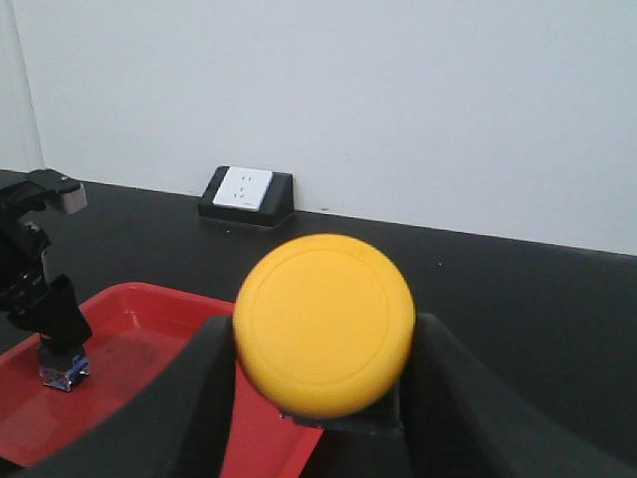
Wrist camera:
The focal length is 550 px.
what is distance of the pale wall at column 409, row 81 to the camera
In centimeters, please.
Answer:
83.0
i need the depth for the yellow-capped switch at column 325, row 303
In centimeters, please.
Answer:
11.1
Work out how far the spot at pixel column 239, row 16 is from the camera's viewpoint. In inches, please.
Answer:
34.6
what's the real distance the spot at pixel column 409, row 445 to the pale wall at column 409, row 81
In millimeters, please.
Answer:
781
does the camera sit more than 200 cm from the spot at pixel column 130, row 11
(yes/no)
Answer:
no
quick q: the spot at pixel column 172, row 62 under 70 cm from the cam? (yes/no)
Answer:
no
